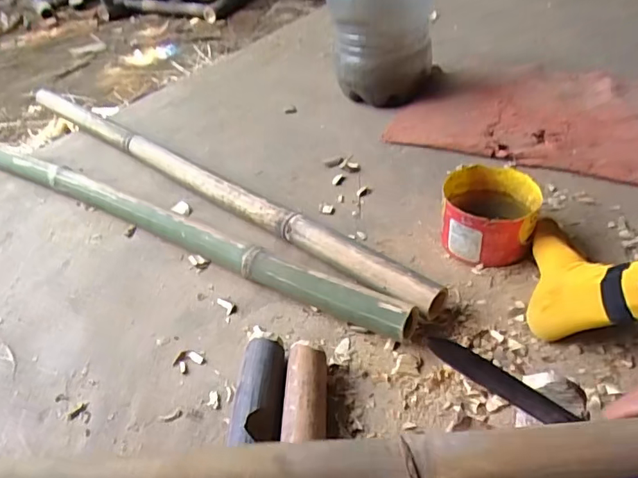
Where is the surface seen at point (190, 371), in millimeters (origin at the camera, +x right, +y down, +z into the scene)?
(-179, 186, 706)

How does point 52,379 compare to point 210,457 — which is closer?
point 210,457

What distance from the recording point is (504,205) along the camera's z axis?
82.4cm

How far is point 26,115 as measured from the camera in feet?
6.261

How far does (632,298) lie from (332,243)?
0.397 m

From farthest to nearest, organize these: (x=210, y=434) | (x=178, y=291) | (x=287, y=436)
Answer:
(x=178, y=291) → (x=210, y=434) → (x=287, y=436)

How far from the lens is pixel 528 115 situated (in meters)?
1.015

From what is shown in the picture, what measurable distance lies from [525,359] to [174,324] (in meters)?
0.503

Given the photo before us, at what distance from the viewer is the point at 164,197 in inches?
41.48

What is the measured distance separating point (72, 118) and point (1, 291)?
0.590 meters

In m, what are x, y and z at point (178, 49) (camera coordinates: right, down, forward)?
(-0.687, -0.927, 2.468)

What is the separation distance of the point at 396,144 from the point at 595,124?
0.373m

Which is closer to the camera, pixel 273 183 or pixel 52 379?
pixel 52 379

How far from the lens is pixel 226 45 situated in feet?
8.246

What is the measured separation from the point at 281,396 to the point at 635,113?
0.853 m

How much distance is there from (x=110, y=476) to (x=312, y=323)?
16.34 inches

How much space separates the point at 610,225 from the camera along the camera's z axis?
80.0cm

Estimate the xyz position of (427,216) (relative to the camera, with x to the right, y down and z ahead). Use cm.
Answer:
(19.0, -4.0, 88.8)

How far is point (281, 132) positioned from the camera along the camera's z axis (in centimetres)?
130.5

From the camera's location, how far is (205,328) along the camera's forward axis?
76.7 cm

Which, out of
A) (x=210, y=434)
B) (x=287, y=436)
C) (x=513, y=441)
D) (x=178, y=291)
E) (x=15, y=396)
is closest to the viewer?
(x=513, y=441)

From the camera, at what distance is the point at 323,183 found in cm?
100.1

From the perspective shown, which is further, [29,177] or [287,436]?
[29,177]
